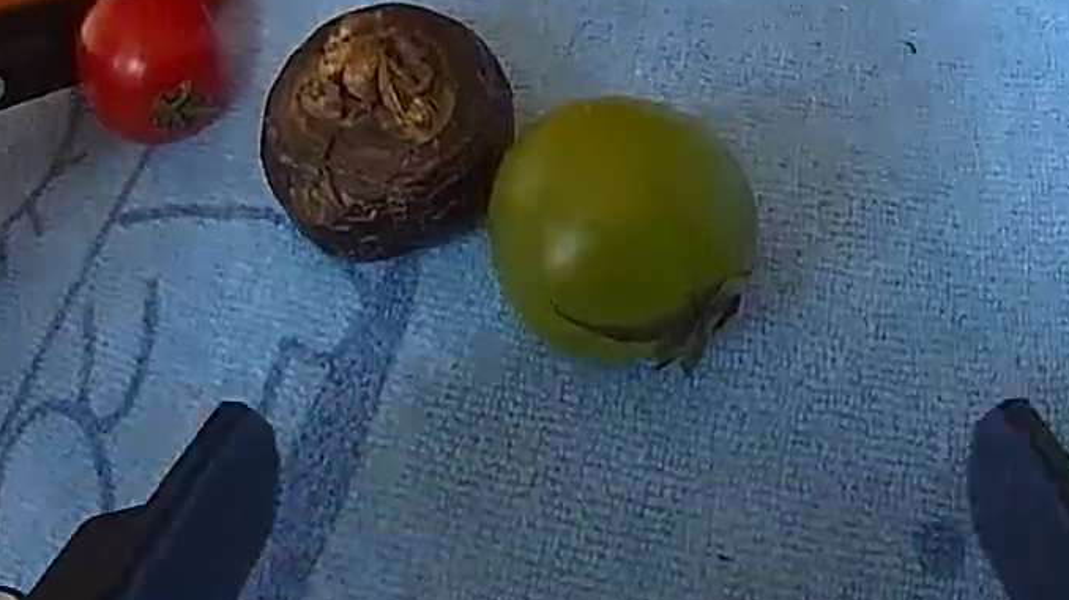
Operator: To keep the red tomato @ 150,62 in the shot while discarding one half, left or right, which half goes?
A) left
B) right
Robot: B) right
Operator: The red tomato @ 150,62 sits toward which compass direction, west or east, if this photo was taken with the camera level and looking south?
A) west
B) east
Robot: B) east
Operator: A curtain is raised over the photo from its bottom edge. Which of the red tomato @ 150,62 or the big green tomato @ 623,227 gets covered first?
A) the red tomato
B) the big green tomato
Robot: B) the big green tomato
